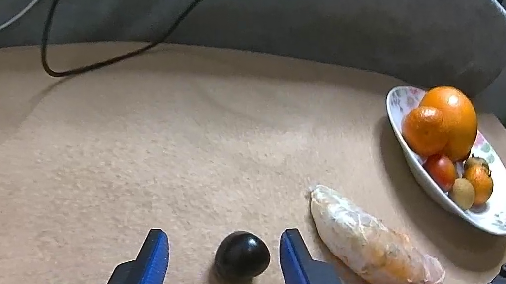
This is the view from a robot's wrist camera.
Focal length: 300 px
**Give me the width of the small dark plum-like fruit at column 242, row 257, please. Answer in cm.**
2.6 cm.

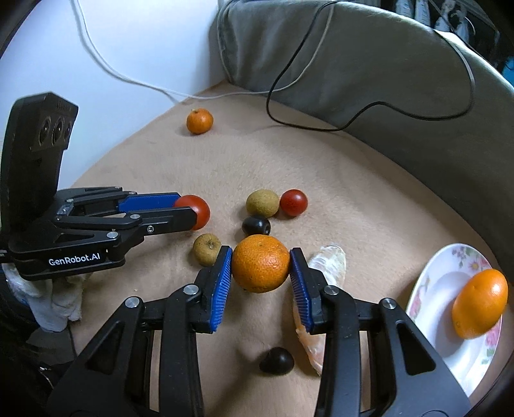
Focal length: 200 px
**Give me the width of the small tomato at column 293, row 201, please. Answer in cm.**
2.5 cm.

